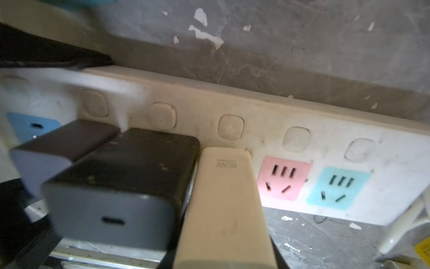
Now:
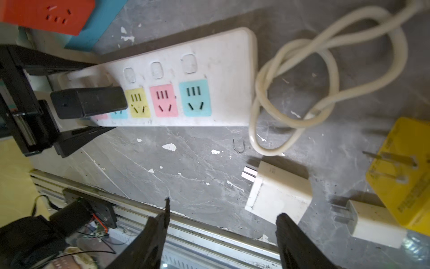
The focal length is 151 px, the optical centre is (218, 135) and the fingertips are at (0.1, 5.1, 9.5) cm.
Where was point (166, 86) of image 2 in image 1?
[300, 164]
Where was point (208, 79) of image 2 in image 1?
[374, 174]
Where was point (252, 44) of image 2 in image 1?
out of view
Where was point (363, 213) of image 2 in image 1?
out of view
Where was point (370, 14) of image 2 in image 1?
out of view
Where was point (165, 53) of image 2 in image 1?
[331, 124]
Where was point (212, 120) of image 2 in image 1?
[343, 214]
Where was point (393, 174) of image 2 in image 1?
out of view
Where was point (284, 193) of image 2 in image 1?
out of view
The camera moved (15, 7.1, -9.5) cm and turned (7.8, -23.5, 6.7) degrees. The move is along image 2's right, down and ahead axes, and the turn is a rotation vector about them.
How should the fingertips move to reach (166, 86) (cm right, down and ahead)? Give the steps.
Match in image 1: (300, 164)
Lens distortion: small
Without the rotation = (300, 164) rotated by (-7.8, 23.5, -6.7) degrees = (425, 185)
Parallax in x = 425 − 166 = 259 px
Pixels from centre = 425 − 218 = 207 px
Depth = (focal length × move right − pixels from centre × move ahead) ÷ parallax = (151 × 15 − 207 × (-9.5)) ÷ 259 = (2265 − (-1966.5)) ÷ 259 = 4231.5 ÷ 259 = 16.3 cm
Right of the camera ≈ -5.6 cm
Down from the camera ≈ -4.9 cm
From the fingertips = (right, down, depth) − fingertips = (-5.6, -4.9, 16.3) − (0.1, 5.1, 9.5) = (-5.7, -10.0, 6.8) cm
Between the fingers? no
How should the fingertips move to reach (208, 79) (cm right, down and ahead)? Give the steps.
Match in image 1: (374, 174)
Lens distortion: small
Without the rotation = (374, 174) rotated by (-7.8, 23.5, -6.7) degrees = (661, 205)
Parallax in x = 661 − 208 = 453 px
Pixels from centre = 661 − 218 = 443 px
Depth = (focal length × move right − pixels from centre × move ahead) ÷ parallax = (151 × 15 − 443 × (-9.5)) ÷ 453 = (2265 − (-4208.5)) ÷ 453 = 6473.5 ÷ 453 = 14.3 cm
Right of the camera ≈ -0.9 cm
Down from the camera ≈ -5.0 cm
From the fingertips = (right, down, depth) − fingertips = (-0.9, -5.0, 14.3) − (0.1, 5.1, 9.5) = (-1.0, -10.1, 4.8) cm
Between the fingers? no
